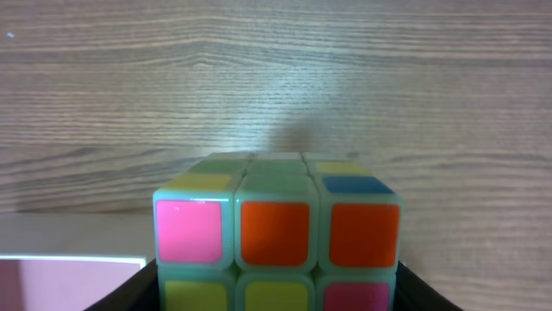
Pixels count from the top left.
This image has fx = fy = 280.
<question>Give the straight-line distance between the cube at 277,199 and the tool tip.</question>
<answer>About 0.043 m.</answer>
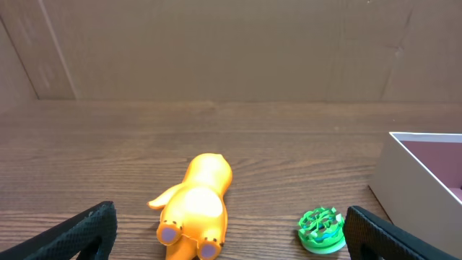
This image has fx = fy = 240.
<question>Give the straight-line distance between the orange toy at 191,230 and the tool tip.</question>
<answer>About 0.140 m.</answer>
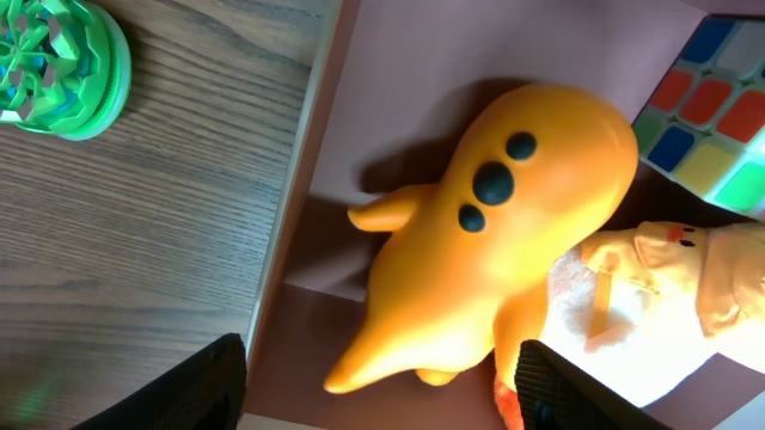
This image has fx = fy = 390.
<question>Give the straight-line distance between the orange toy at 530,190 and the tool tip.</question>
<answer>About 0.070 m.</answer>
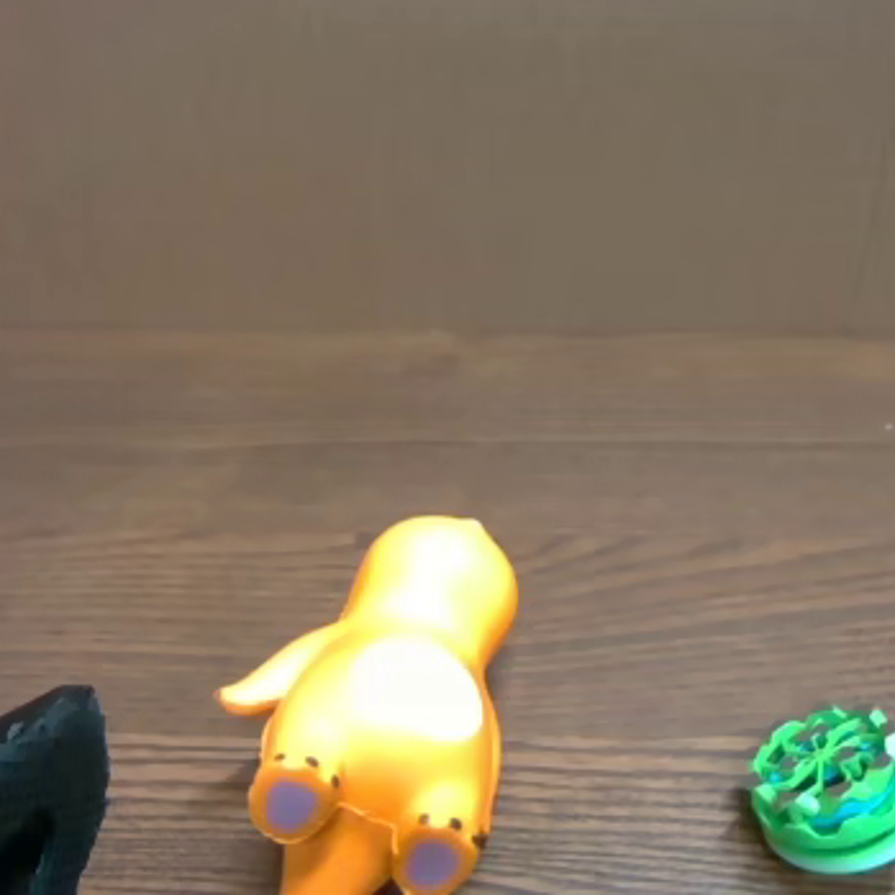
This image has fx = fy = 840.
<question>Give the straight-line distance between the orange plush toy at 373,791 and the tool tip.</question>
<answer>About 0.132 m.</answer>
